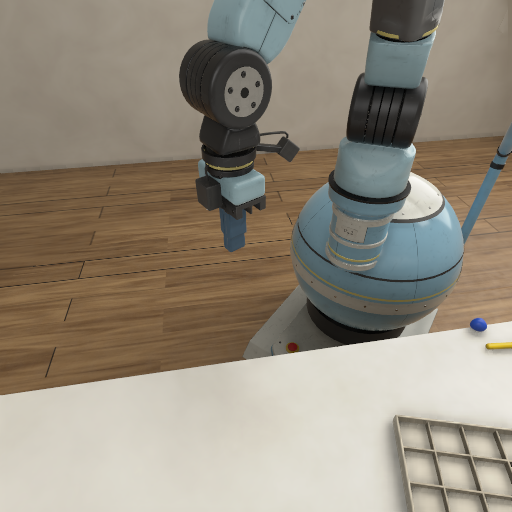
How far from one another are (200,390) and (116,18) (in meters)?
2.531

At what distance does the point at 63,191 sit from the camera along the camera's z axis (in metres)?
2.451

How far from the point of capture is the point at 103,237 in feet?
6.671

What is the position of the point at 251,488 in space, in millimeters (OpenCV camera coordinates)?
(-5, 262, 386)

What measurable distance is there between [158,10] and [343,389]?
2.553m

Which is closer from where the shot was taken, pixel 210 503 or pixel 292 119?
pixel 210 503

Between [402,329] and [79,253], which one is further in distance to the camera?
[79,253]

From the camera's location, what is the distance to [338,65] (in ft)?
8.398

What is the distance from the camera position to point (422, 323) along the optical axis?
1357 millimetres

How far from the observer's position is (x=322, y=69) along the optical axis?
2.560m

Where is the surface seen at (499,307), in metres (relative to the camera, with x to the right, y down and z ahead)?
(1.138, 0.241, 1.600)

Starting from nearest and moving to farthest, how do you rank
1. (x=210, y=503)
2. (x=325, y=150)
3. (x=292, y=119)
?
(x=210, y=503)
(x=292, y=119)
(x=325, y=150)

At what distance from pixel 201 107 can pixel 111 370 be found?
1.276 meters

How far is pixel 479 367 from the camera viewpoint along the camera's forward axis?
0.499 m

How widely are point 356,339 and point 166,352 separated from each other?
77.1 centimetres

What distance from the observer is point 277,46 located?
0.361m

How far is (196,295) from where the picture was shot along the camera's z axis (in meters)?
1.672

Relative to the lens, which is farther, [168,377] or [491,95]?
[491,95]

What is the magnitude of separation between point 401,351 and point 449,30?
2.960 metres

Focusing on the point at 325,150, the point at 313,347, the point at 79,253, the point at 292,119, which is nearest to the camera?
the point at 313,347

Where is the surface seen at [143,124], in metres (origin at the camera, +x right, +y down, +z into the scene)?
(-0.858, -1.002, 2.608)

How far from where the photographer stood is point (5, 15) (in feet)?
6.817

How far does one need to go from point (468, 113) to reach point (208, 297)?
2852mm
